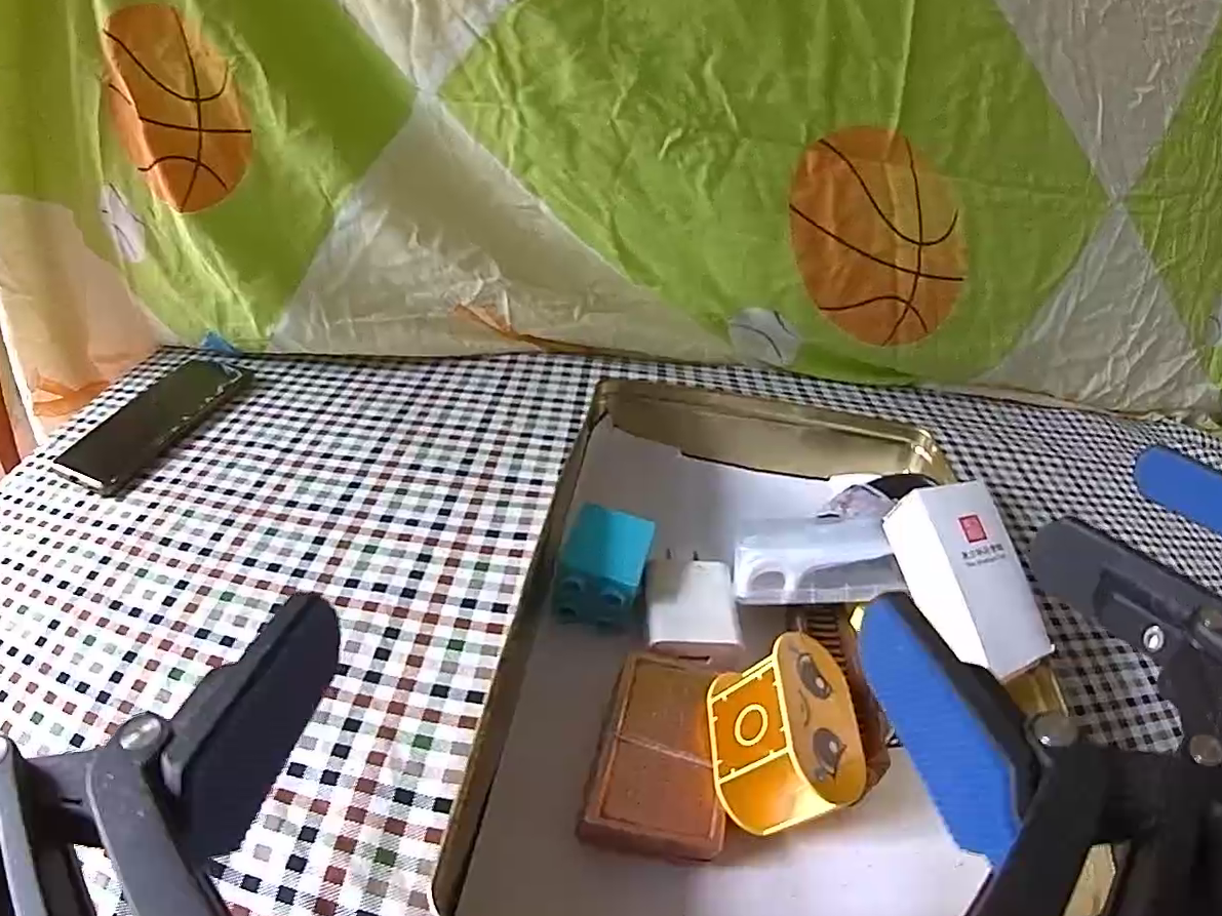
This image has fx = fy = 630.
Query: From the camera's view, does putting your hand on the right side of the black phone and pushing move the black phone toward the white charger?
[A] yes
[B] no
Result: [B] no
Query: If you guide a person sharing the camera's view toward the black phone by clock directions, with 12 straight ahead, is it closer to 3 o'clock or 9 o'clock?
[A] 3 o'clock
[B] 9 o'clock
Result: [B] 9 o'clock
Query: Suppose a fan blew on the white box @ column 964, row 574 from the side that faces away from the centre of the picture. Which way would it get pushed, left or right?
[A] left
[B] right
Result: [A] left
